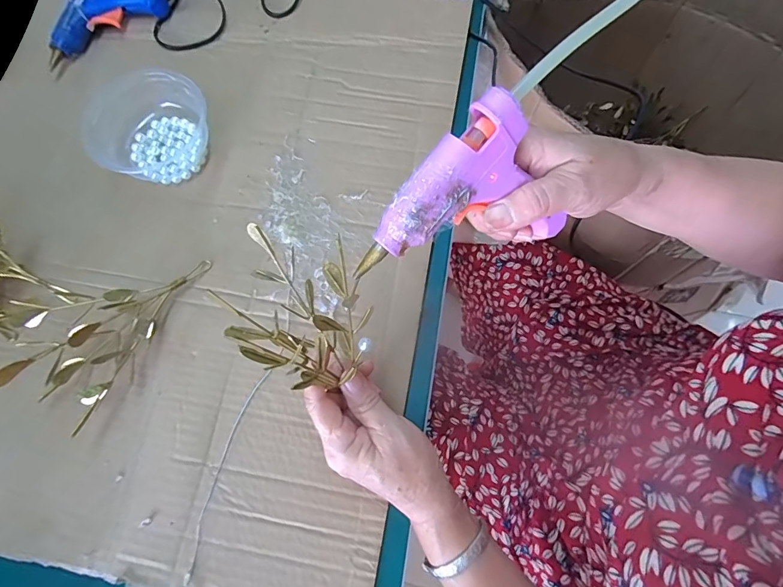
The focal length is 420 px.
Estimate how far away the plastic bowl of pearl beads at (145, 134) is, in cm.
41.0
